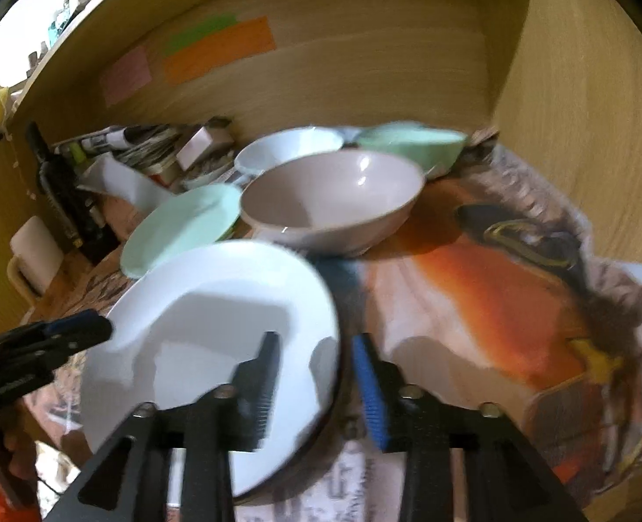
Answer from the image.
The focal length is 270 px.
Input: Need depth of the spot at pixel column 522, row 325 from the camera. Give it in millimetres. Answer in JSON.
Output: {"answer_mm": 132}
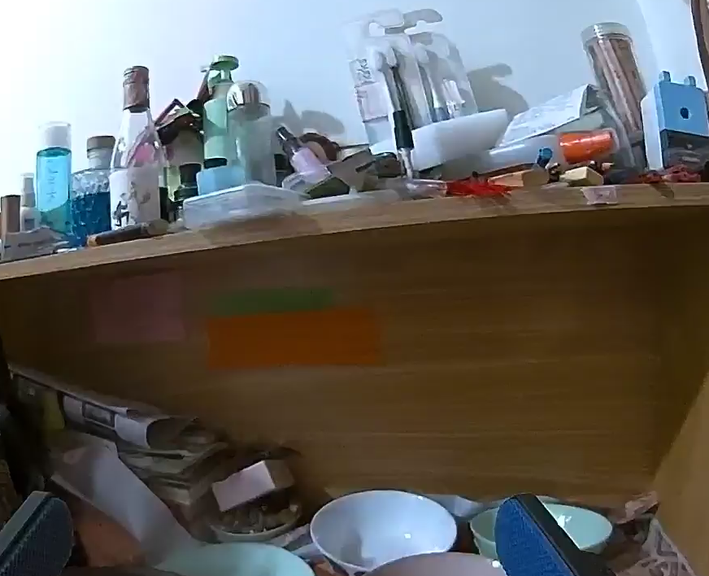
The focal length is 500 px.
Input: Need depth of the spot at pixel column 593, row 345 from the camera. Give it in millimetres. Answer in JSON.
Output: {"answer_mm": 495}
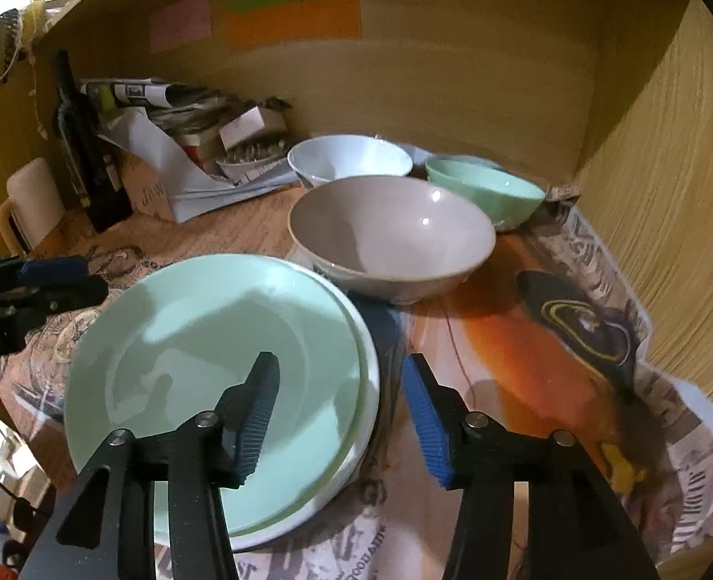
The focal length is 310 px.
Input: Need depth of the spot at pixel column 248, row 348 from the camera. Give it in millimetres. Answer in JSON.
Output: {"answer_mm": 185}
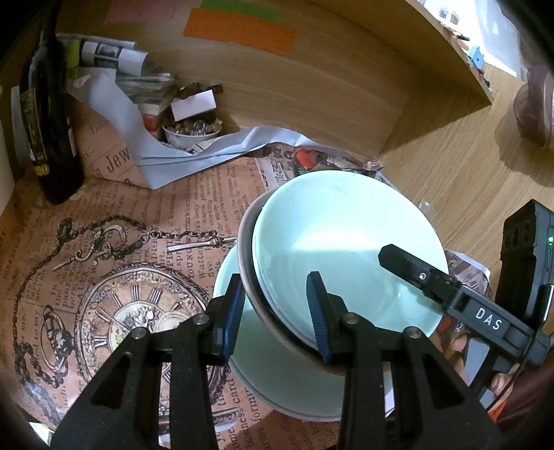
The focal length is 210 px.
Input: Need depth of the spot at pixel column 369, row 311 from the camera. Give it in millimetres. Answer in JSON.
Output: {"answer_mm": 144}
